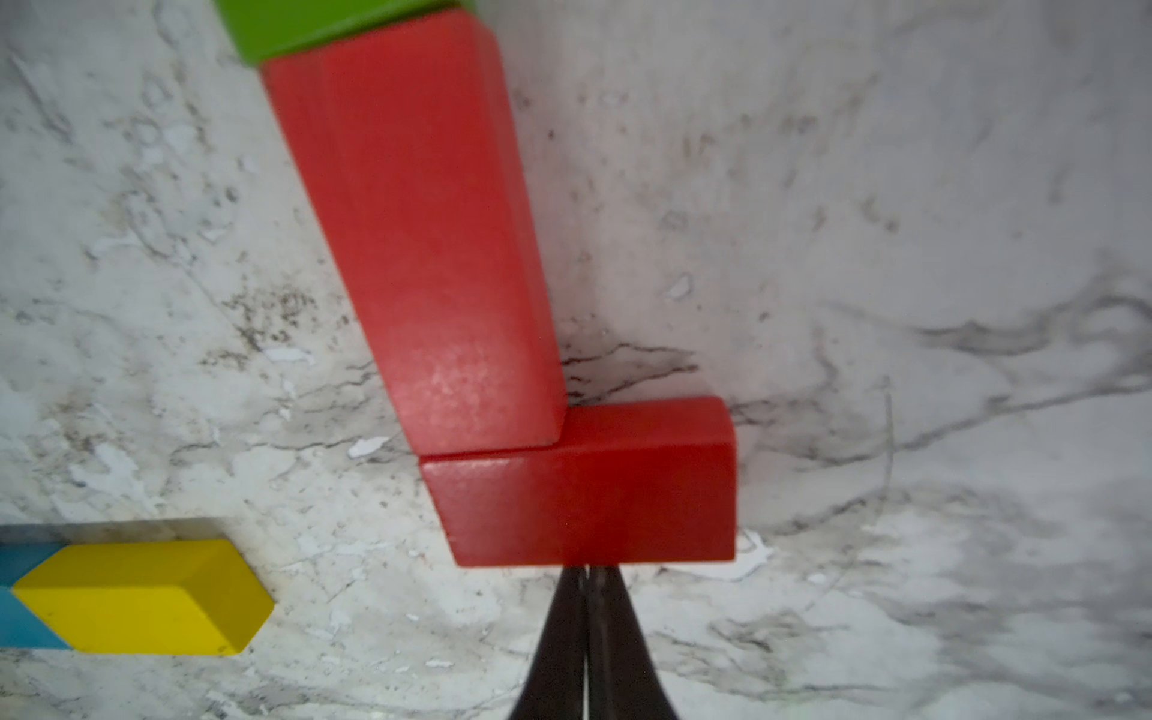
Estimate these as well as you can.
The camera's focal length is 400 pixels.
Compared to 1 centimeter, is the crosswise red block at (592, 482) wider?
Yes.
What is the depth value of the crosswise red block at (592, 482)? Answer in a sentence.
The crosswise red block at (592, 482) lies at roughly 7.4 centimeters from the camera.
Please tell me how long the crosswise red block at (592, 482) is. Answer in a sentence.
The overall length of the crosswise red block at (592, 482) works out to 5.8 centimeters.
